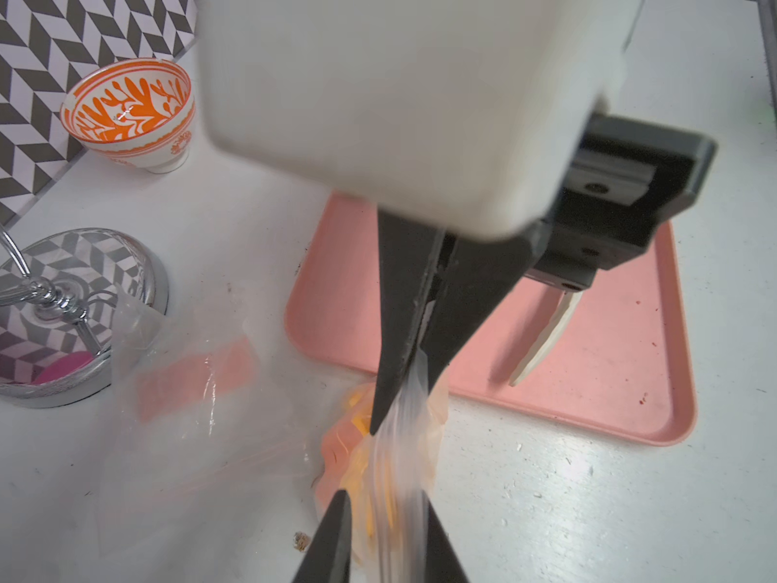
| the chrome stand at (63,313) approach-axis distance ahead of gripper | 17 centimeters |
| fingertip distance (the orange-patterned bowl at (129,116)) | 43 centimeters |
| gripper lateral delta to the chrome stand | 24 centimeters left |
